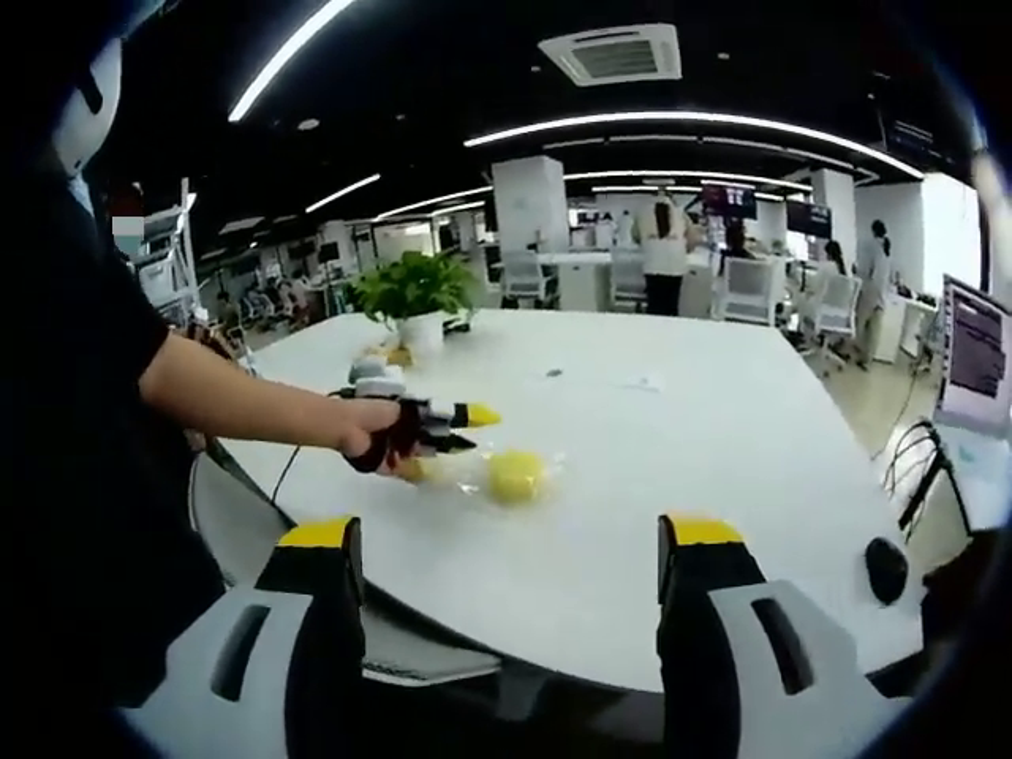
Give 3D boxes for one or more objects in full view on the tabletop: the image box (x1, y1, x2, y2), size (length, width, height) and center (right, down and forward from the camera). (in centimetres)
- yellow ball: [489, 451, 546, 504]; [7.1, 6.8, 4.0]; [1.6, 13.7, 43.5] cm

